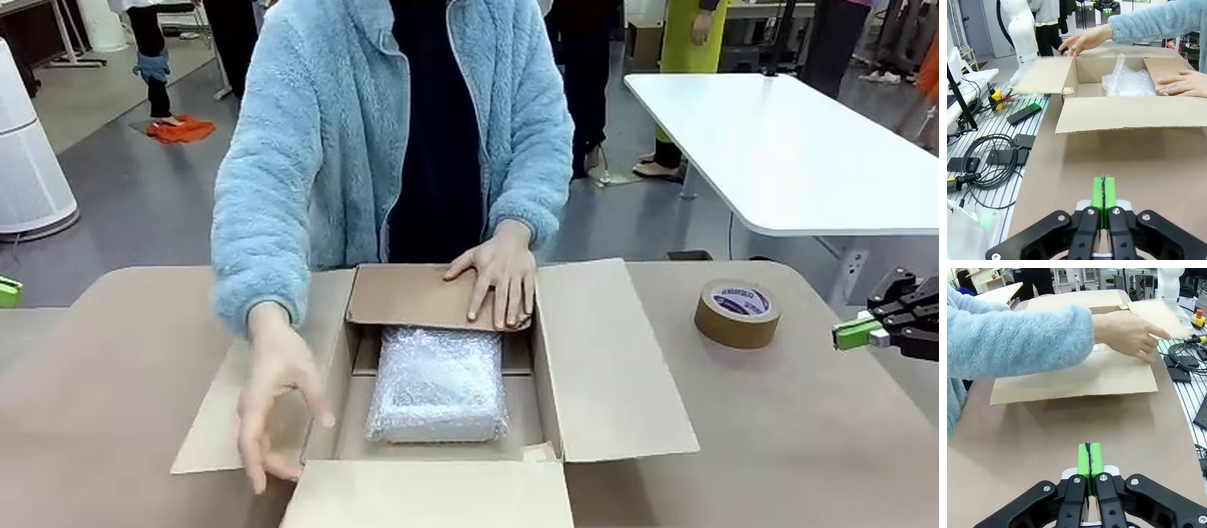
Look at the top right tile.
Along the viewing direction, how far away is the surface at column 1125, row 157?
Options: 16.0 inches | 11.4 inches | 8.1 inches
16.0 inches
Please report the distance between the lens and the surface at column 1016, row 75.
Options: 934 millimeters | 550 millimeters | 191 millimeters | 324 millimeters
934 millimeters
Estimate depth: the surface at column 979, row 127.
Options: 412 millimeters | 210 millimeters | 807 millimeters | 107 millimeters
807 millimeters
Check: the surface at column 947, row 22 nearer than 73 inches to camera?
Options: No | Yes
Yes
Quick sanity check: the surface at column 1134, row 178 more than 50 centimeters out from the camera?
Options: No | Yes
No
